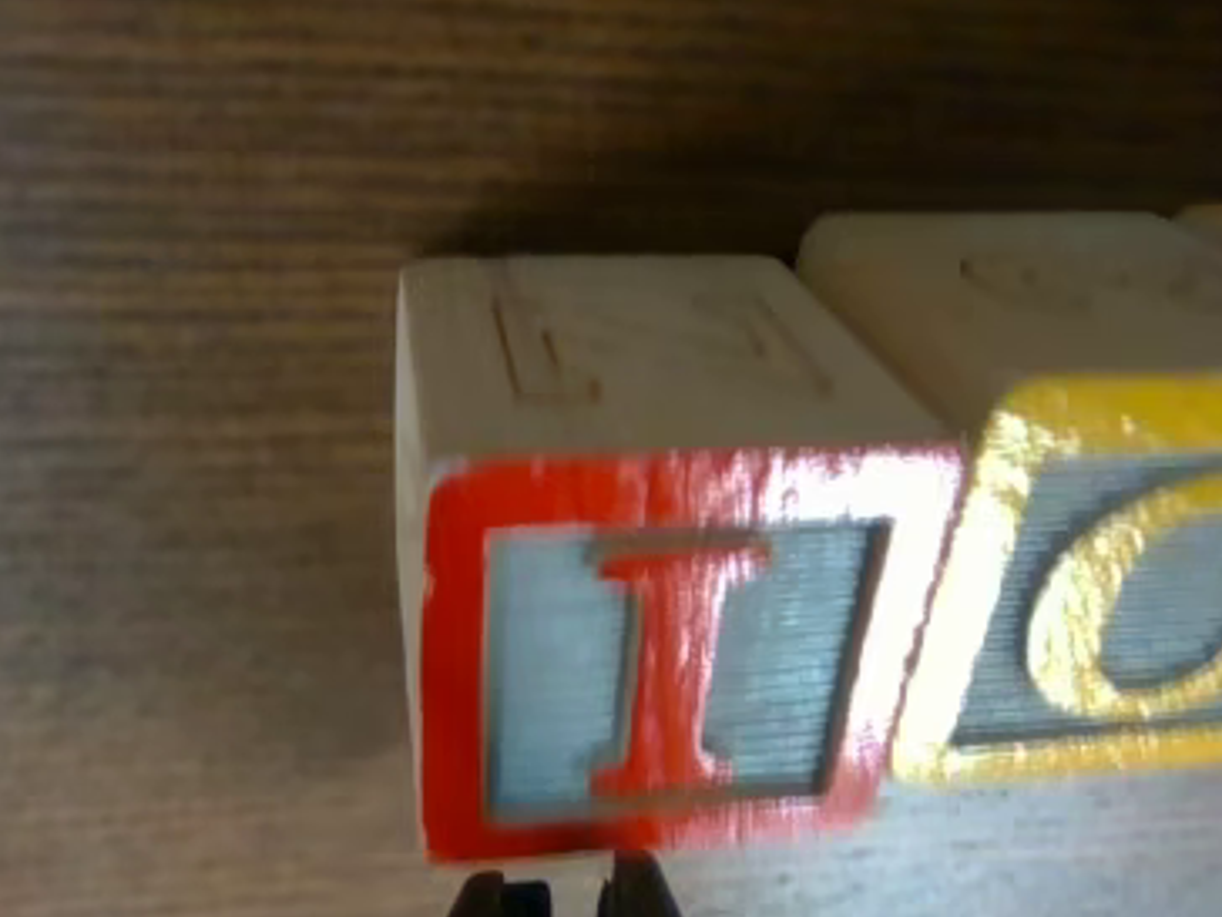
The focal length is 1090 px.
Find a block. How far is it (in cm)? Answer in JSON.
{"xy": [1213, 421], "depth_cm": 5.9}
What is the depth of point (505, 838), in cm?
6.9
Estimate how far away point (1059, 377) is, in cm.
5.8
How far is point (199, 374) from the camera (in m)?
0.082
